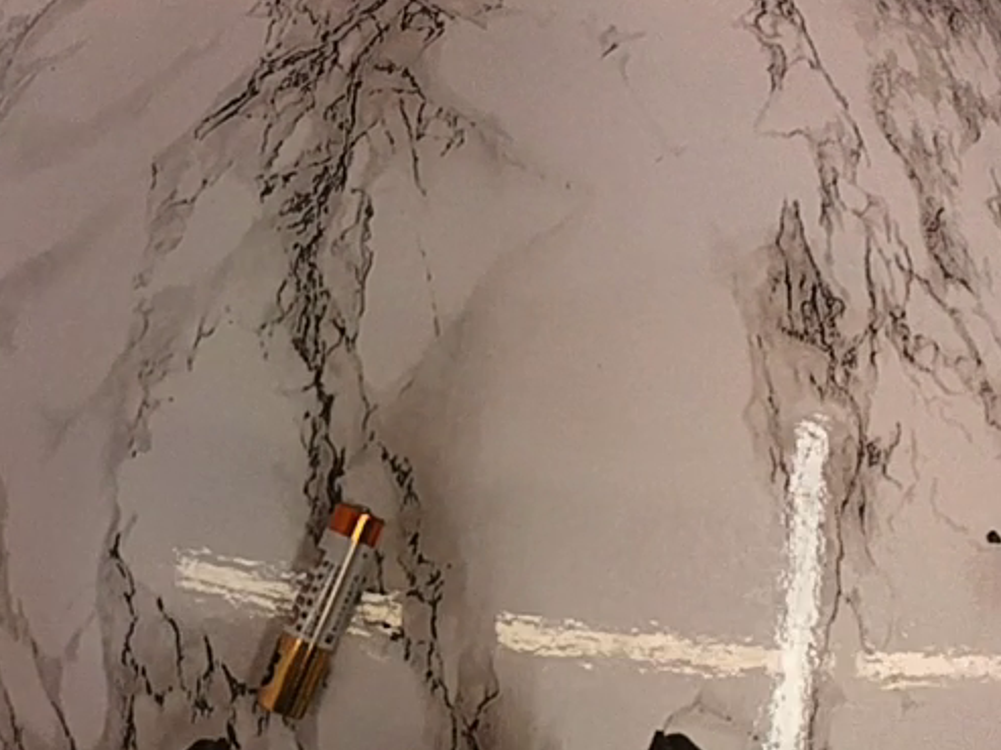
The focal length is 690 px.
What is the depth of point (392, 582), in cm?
13.4
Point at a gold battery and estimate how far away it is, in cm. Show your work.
Pixel: (331, 588)
Opposite edges: (297, 601), (345, 622)
Apparent span = √((345 - 297)² + (622 - 601)²) = 52 px
Physical span ≈ 1.0 cm
Depth = focal length · physical span / apparent span = 690 · 1.0 / 52 = 13.3 cm
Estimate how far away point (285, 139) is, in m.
0.16
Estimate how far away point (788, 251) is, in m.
0.15
